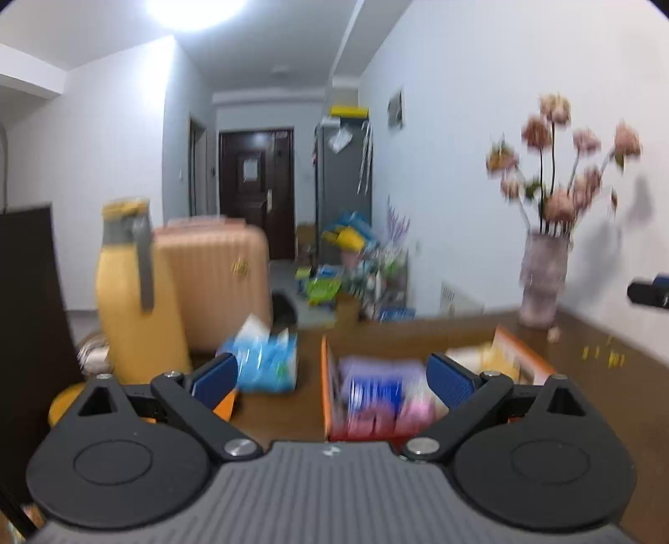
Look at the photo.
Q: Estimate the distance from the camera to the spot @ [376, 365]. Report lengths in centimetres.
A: approximately 49.6 centimeters
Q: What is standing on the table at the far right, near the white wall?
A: A vase of dried-looking pink flowers
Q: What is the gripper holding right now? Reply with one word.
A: Nothing
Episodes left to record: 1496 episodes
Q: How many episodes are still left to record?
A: 1496 episodes
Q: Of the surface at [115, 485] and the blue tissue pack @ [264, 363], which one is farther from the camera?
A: the blue tissue pack @ [264, 363]
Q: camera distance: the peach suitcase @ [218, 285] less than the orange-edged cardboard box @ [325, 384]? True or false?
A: false
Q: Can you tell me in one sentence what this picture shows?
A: An empty gripper with blue-padded fingers faces a brown table holding a yellow jug, a box of items and a vase of flowers, with a white-walled room and a dark door behind.
